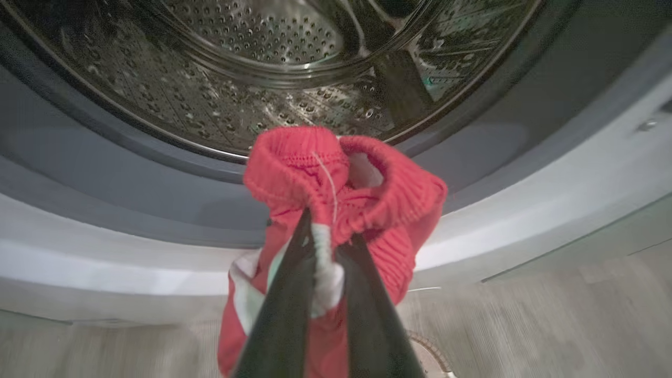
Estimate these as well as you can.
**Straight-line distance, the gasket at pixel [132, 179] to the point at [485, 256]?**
0.301 m

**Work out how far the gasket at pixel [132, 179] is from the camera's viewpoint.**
0.176 m

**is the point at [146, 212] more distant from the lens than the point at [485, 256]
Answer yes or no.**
no

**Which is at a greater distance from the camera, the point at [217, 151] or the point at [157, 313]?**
the point at [157, 313]

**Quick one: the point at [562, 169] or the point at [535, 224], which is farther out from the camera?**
the point at [535, 224]

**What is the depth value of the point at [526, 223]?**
0.212 m

